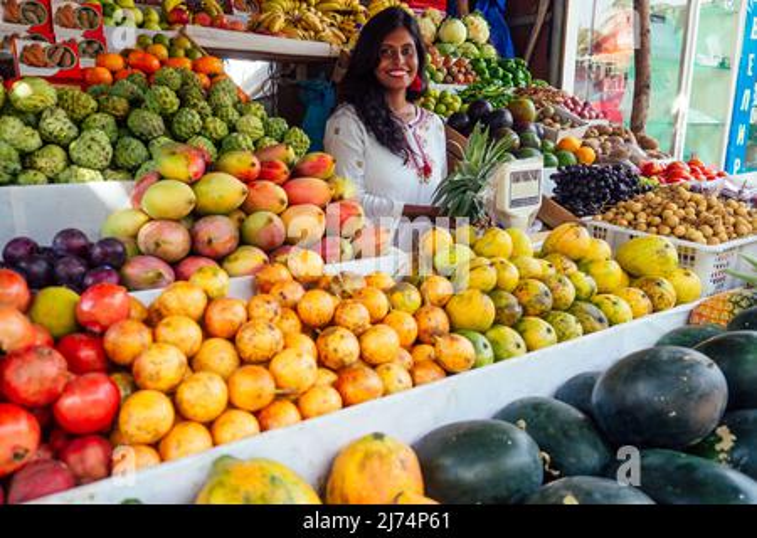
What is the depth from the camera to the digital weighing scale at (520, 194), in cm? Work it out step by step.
Edge pixels: (523, 158), (523, 230)
Actual span parallel to the image plane ≈ 25.1 cm
Span in pixels = 230 - 158 = 72 px
Focal length ≈ 620 px
Distance = focal length · actual span / span in pixels = 620 · 25.1 / 72 = 216.1 cm
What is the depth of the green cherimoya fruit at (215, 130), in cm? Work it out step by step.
Edge pixels: (202, 128), (228, 129)
Actual span parallel to the image plane ≈ 11.5 cm
Span in pixels = √((228 - 202)² + (129 - 128)²) = 26 px
Distance = focal length · actual span / span in pixels = 620 · 11.5 / 26 = 274.2 cm
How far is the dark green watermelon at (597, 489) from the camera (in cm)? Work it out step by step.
Edge pixels: (524, 501), (654, 501)
Actual span parallel to the image plane ≈ 20.9 cm
Span in pixels = 654 - 524 = 130 px
Distance = focal length · actual span / span in pixels = 620 · 20.9 / 130 = 99.7 cm
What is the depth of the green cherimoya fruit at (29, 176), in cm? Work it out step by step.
Edge pixels: (16, 180), (48, 180)
Actual span parallel to the image plane ≈ 11.9 cm
Span in pixels = 48 - 16 = 32 px
Distance = focal length · actual span / span in pixels = 620 · 11.9 / 32 = 230.6 cm
